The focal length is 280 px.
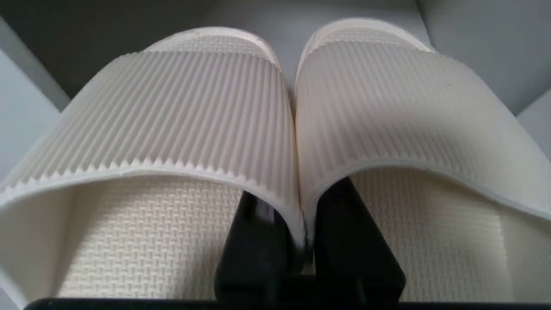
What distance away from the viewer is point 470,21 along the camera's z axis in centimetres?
19.3

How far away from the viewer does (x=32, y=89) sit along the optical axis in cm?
15.7

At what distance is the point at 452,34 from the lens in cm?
21.9

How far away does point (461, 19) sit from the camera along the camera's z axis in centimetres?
20.2
